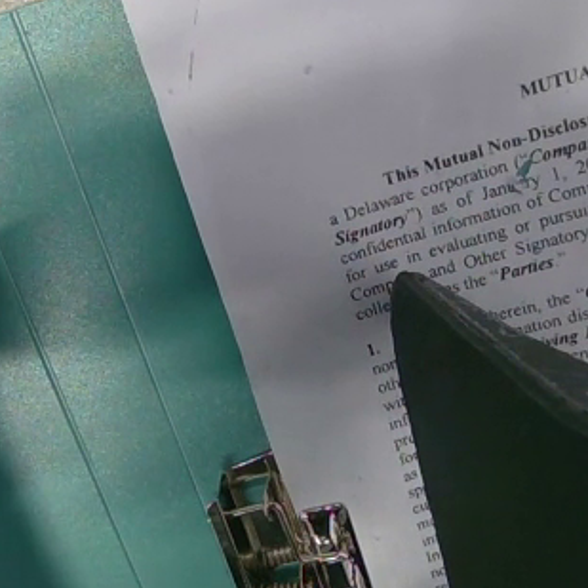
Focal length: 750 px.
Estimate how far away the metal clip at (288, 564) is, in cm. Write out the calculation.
Real span ~ 2.9 cm
Edge pixels: (237, 585), (356, 539)
Apparent span = sqrt((356 - 237)**2 + (585 - 539)**2) = 128 px
Distance from the camera = focal length * real span / apparent span = 750 * 2.9 / 128 = 17.0 cm
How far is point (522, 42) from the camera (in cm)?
13.7
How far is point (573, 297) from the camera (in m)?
0.148
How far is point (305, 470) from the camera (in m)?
0.159
